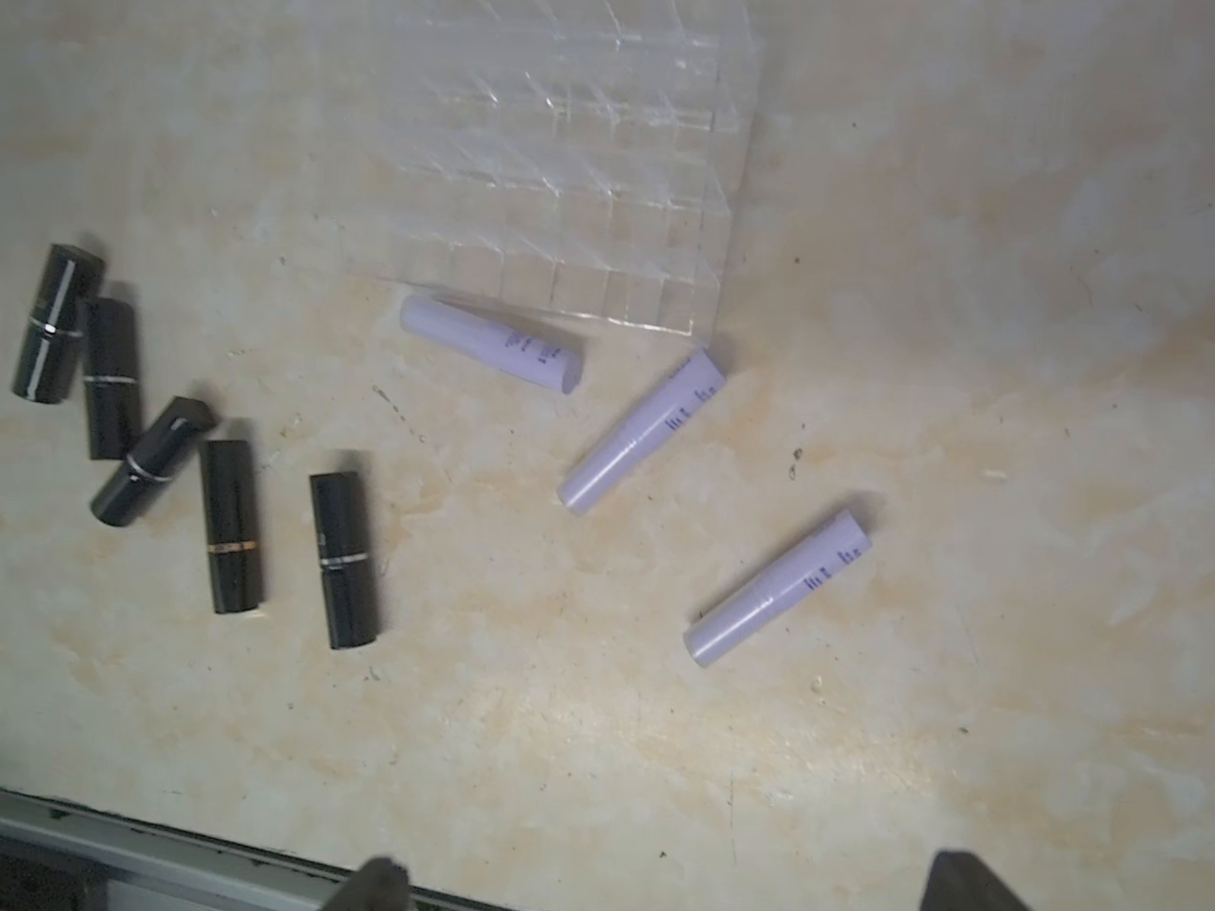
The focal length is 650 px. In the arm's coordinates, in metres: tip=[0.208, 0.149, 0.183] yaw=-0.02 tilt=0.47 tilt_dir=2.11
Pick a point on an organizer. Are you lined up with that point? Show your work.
Organizer: at (570, 126)
Where the gripper would land: (779, 605)
Gap right in the image ≈ -0.089 m
Gap up in the image ≈ 0.178 m
Image right, in the arm's axes = (cos(yaw), sin(yaw)) = (cos(-0.02), sin(-0.02)) = (1.000, -0.020)
Image up, in the arm's axes = (-sin(yaw), cos(yaw)) = (0.020, 1.000)
Move = gap right × image right + gap up × image up = -0.089 × (1.000, -0.020) + 0.178 × (0.020, 1.000) = (-0.085, 0.180) m
New position = tip + move = (0.208, 0.149) + (-0.085, 0.180) = (0.123, 0.329) m
Length of the move = √((-0.085)² + 0.180²) = 0.199 m
Lined up (within 0.02 m)? 0.199 ≥ 0.02, so no
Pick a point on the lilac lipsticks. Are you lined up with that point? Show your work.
Lilac lipsticks: at (778, 587)
Where the gripper would land: (779, 605)
Gap right in the image ≈ 0.000 m
Gap up in the image ≈ 0.007 m
Image right, in the arm's axes = (cos(yaw), sin(yaw)) = (cos(-0.02), sin(-0.02)) = (1.000, -0.020)
Image up, in the arm's axes = (-sin(yaw), cos(yaw)) = (0.020, 1.000)
Move = gap right × image right + gap up × image up = 0.000 × (1.000, -0.020) + 0.007 × (0.020, 1.000) = (0.000, 0.007) m
New position = tip + move = (0.208, 0.149) + (0.000, 0.007) = (0.208, 0.156) m
Length of the move = √(0.000² + 0.007²) = 0.007 m
Lined up (within 0.02 m)? 0.007 < 0.02, so yes
